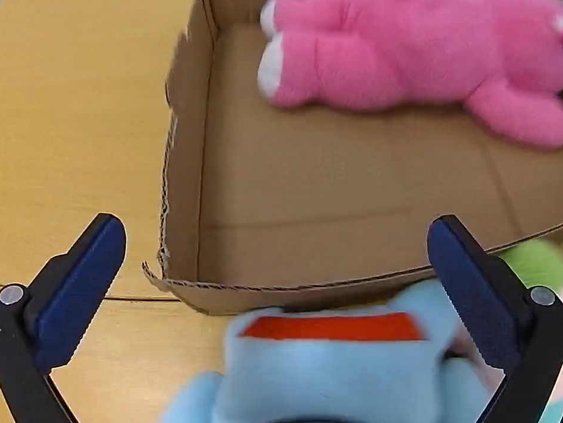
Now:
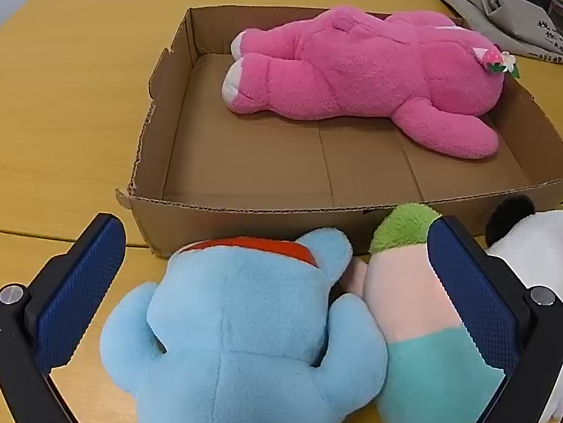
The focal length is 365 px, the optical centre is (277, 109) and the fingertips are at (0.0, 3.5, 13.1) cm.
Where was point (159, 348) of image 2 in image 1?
out of view
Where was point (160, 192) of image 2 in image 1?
[195, 230]
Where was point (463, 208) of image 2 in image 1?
out of view
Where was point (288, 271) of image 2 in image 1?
[390, 359]
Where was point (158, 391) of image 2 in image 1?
out of view
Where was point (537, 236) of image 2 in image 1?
out of view
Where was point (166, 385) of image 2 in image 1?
out of view
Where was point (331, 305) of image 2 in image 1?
[444, 381]
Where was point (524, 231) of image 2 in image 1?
out of view
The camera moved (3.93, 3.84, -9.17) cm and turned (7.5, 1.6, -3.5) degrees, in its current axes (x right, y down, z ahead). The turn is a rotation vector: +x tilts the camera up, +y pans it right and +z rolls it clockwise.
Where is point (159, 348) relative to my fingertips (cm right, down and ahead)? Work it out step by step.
Same point in image 1: out of view, so can't triangulate
Depth ≈ 18.2 cm
Right of the camera ≈ -7.3 cm
Down from the camera ≈ 14.8 cm
Offset = (right, down, depth) - fingertips = (-7.3, 14.8, 18.2) - (0.0, 3.5, 13.1) = (-7.3, 11.3, 5.1) cm
Between the fingers? no
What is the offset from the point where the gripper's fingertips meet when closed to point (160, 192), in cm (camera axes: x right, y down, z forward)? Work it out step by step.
Same point in image 1: (195, 230)
Lens distortion: small
Corrected for the turn = (195, 230) rotated by (-7.5, -1.6, 3.5) degrees = (170, 281)
Parallax in y = 281 - 192 = 89 px
Pixels from centre = 281 - 109 = 172 px
Depth = (focal length · move down - pixels from centre · move ahead) / parallax = (365 · 3.84 - 172 · (-9.17)) / 89 = (1401.6 - (-1577.24)) / 89 = 2978.84 / 89 = 33.5 cm
Right of the camera ≈ -11.4 cm
Down from the camera ≈ 8.0 cm
Offset = (right, down, depth) - fingertips = (-11.4, 8.0, 33.5) - (0.0, 3.5, 13.1) = (-11.4, 4.5, 20.4) cm
Between the fingers? no
